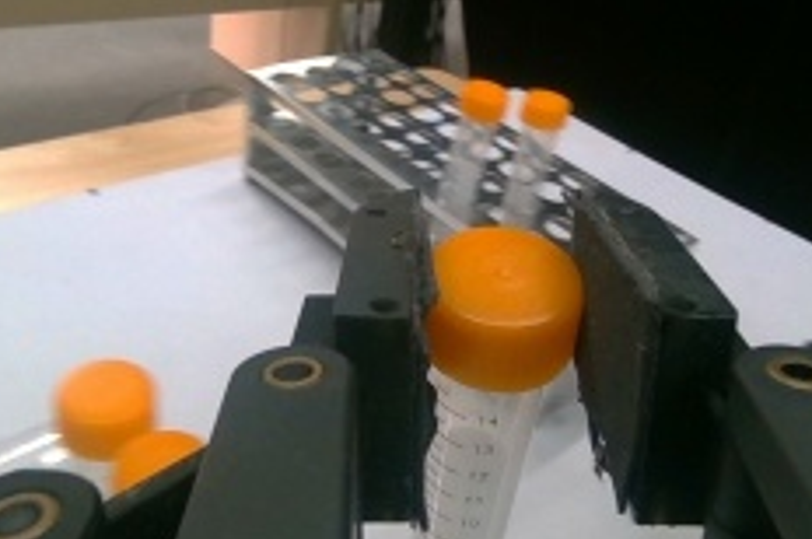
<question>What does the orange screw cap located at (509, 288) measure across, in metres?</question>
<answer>0.018 metres.</answer>
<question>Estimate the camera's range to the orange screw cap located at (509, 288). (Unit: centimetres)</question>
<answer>9.7 centimetres.</answer>
